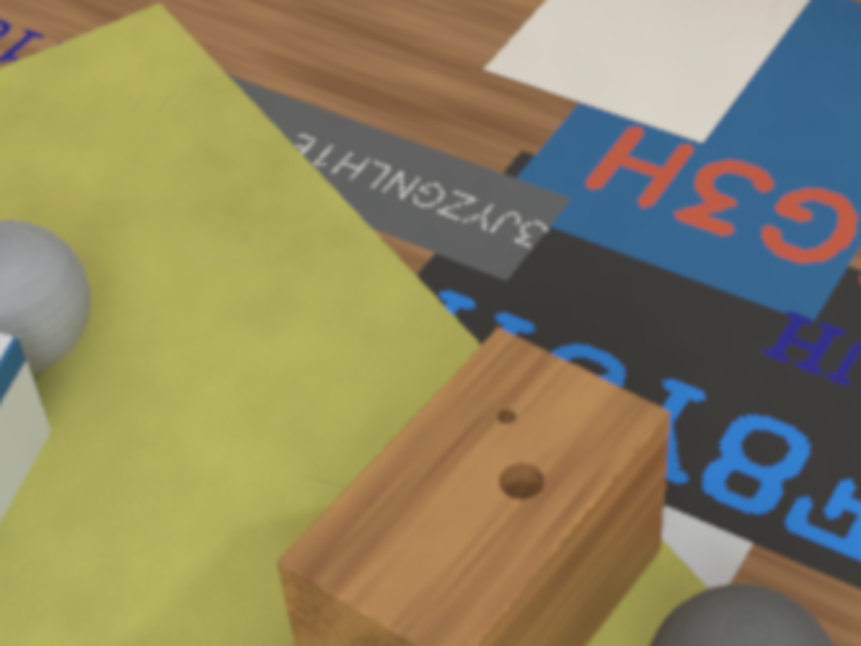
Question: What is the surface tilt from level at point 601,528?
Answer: 90°

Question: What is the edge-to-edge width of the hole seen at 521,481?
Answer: 0.9 cm

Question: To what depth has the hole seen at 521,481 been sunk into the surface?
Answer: 0.6 cm

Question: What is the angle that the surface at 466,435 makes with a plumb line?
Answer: 90°

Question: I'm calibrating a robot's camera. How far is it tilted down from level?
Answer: 46°

